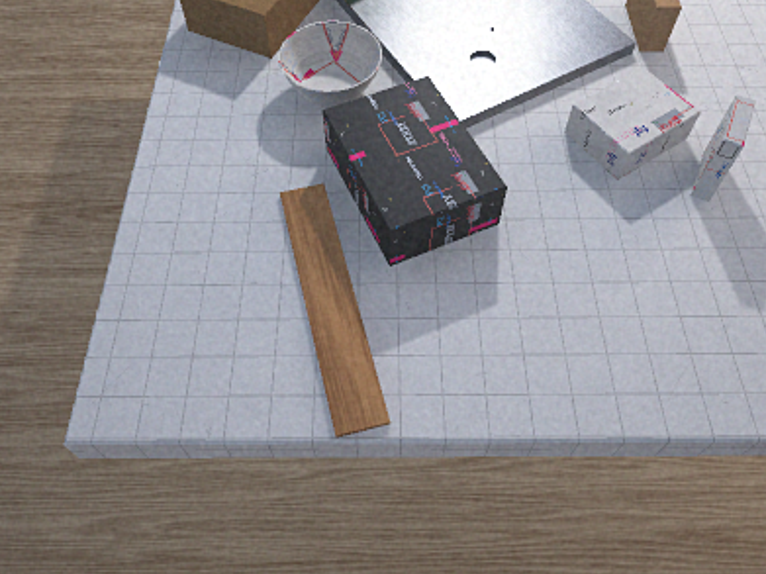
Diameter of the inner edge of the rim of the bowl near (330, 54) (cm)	7.8 centimeters
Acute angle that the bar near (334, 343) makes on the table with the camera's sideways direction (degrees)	75°
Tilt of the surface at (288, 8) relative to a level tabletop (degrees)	90°
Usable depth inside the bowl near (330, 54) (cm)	3.0 centimeters
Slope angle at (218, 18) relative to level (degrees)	90°
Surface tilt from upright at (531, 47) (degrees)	90°
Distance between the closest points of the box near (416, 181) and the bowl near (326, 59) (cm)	1.9 centimeters
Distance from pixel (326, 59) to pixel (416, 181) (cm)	17.5 centimeters
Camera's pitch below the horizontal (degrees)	60°
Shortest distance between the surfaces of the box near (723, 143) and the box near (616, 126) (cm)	1.6 centimeters
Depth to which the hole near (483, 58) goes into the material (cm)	0.5 centimeters
